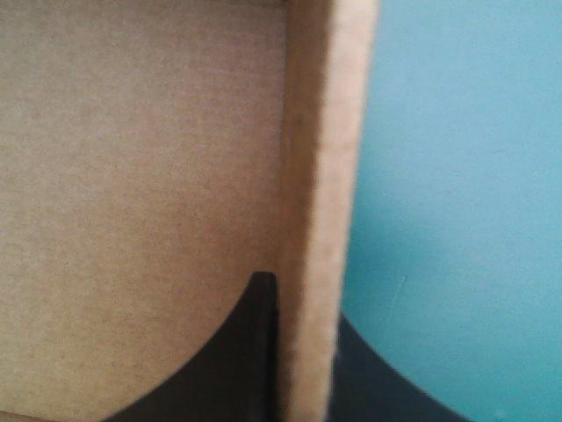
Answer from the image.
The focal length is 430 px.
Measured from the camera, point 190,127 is 15.8 cm away.
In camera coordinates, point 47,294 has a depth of 17.1 cm.
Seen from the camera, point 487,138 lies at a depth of 16.7 cm.
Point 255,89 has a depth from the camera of 15.5 cm.
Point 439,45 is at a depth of 16.7 cm.
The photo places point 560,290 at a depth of 16.7 cm.
